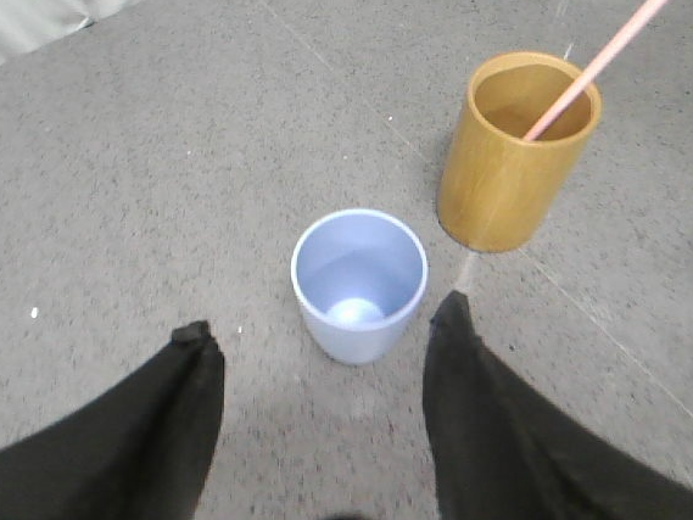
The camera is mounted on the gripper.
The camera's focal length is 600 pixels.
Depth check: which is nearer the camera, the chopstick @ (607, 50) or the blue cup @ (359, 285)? The chopstick.
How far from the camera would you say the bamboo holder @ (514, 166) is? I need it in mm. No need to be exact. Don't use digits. Three hundred sixty-six millimetres.
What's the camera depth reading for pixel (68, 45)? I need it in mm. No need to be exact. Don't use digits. Five hundred seventy-three millimetres.
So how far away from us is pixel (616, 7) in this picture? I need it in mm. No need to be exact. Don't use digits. Five hundred ninety-five millimetres.
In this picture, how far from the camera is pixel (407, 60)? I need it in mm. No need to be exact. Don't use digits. Five hundred sixty-three millimetres.
